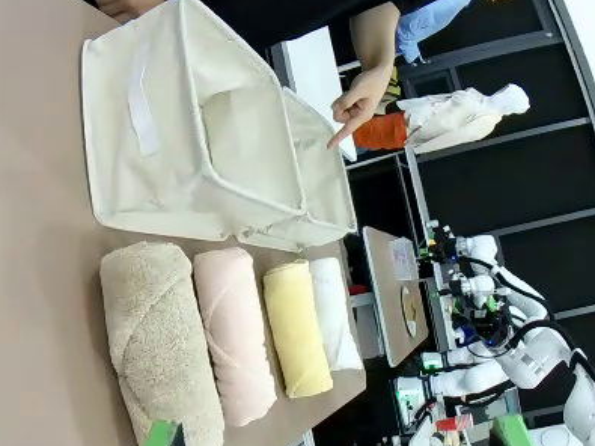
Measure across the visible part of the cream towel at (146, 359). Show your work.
True span ~ 8.9 cm
Edge pixels: (114, 367), (206, 347)
Apparent span = sqrt((206 - 114)**2 + (367 - 347)**2) = 94 px
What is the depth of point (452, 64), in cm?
412.4
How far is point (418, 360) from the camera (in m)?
2.505
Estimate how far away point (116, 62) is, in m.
0.512
